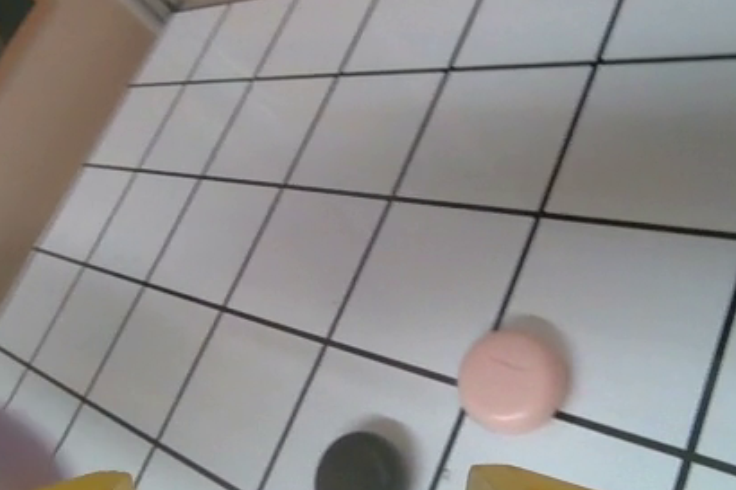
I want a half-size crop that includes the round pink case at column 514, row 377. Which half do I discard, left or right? Left.
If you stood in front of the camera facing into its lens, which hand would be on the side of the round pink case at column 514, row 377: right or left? Left.
